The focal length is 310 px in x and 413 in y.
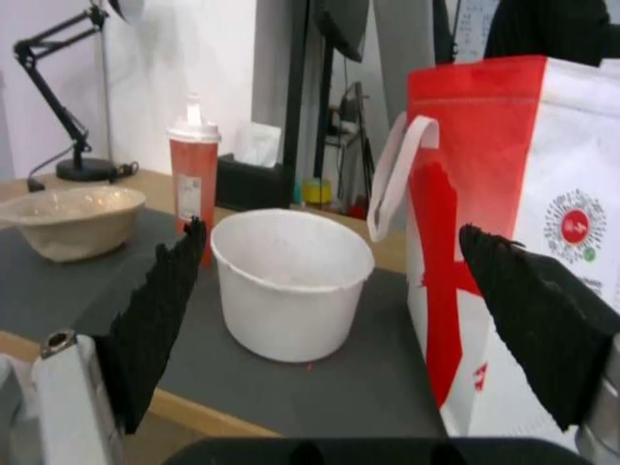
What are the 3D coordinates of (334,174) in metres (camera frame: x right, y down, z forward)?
(0.154, -0.273, 2.006)

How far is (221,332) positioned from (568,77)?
1.397 feet

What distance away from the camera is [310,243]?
1.806ft

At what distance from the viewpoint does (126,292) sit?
0.08 meters

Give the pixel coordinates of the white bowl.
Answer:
(294, 281)

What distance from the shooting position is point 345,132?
224.8cm

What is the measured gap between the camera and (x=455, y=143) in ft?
1.02

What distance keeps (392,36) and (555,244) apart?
176.5cm

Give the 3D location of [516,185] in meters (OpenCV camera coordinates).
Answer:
(0.178, -0.030, 0.269)

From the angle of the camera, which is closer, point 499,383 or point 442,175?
point 499,383

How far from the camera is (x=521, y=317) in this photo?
9.4 cm

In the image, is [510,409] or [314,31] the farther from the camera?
[314,31]

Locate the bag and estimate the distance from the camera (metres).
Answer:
(516, 194), 0.269 metres

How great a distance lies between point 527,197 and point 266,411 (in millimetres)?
296

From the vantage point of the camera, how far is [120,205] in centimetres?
61.9

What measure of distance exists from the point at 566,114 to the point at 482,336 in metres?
0.16

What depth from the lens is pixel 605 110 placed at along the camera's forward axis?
25.5 cm

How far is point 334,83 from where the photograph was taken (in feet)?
9.24
